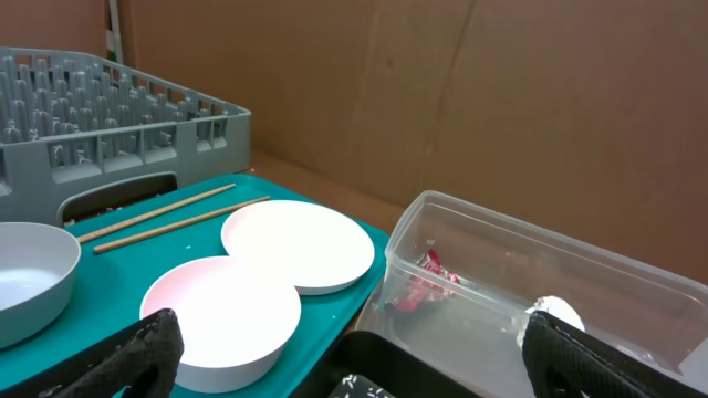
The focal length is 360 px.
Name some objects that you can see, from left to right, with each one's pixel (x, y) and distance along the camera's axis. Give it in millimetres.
- white bowl: [38, 261]; 320 mm
- gray dish rack: [74, 126]; 597 mm
- teal mat: [110, 287]; 331 mm
- white bowl: [236, 320]; 314 mm
- white plate: [316, 248]; 455 mm
- black plastic tray: [370, 355]; 296 mm
- red candy wrapper: [419, 290]; 291 mm
- clear plastic container: [460, 280]; 454 mm

